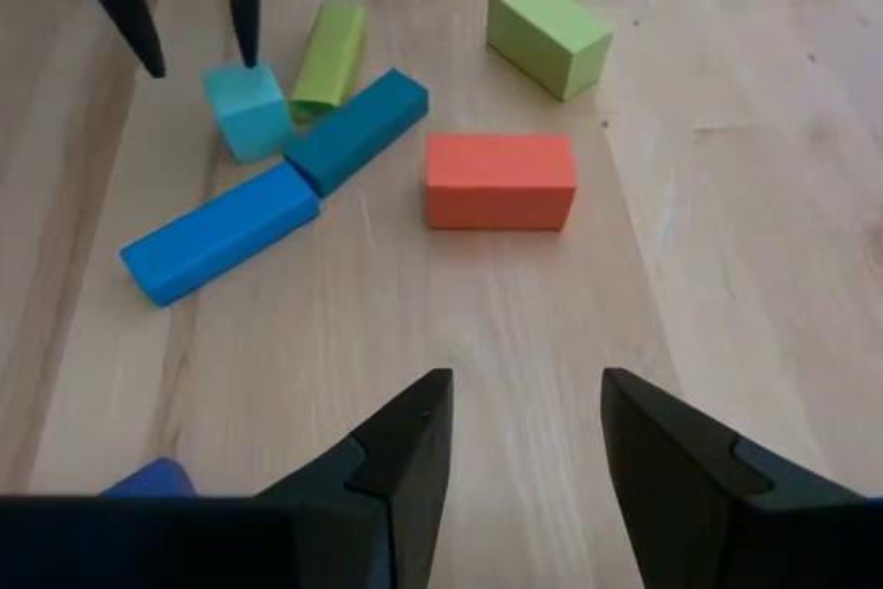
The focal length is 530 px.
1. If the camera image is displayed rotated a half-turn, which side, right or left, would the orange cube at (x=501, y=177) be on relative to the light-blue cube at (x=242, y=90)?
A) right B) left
B
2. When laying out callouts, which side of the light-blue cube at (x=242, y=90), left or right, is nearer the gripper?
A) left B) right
B
